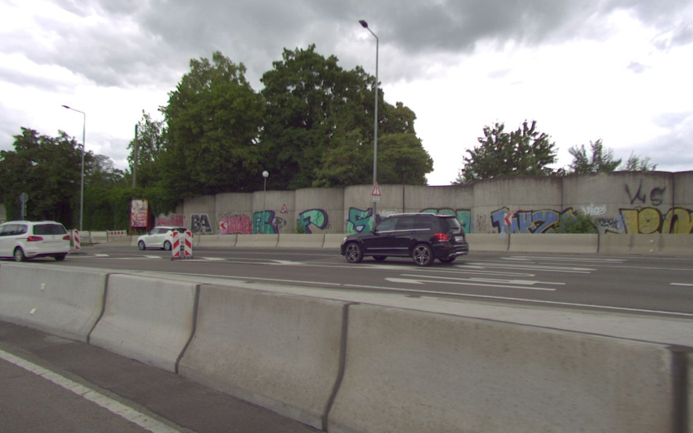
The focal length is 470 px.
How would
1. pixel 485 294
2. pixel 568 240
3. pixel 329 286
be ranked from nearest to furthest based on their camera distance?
pixel 485 294, pixel 329 286, pixel 568 240

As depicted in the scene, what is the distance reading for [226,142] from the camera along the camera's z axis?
37.6 m

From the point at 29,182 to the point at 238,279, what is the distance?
156ft

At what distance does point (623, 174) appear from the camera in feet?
74.3

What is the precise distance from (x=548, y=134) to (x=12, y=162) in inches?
1909

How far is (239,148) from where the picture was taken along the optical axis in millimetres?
38883

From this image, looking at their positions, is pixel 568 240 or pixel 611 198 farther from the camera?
pixel 611 198

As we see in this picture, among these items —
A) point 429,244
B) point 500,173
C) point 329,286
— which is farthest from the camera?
point 500,173

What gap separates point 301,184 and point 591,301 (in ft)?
98.9

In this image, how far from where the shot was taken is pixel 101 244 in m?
38.0

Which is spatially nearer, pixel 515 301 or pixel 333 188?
pixel 515 301

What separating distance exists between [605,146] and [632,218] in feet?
12.9

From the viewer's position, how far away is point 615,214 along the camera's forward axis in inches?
893

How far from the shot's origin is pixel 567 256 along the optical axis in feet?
57.7

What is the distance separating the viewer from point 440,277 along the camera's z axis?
11935 millimetres

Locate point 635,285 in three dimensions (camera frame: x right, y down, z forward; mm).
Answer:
(5873, 1370, 9711)

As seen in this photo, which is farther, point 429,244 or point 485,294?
point 429,244

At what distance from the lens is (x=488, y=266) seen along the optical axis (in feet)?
47.3

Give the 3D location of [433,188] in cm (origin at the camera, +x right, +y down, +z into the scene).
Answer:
(566, -174, 3096)

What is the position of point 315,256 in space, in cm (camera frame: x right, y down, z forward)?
(-140, 173, 2100)

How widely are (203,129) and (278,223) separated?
9.58 meters

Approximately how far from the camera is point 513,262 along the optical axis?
15653 millimetres

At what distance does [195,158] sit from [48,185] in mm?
17420
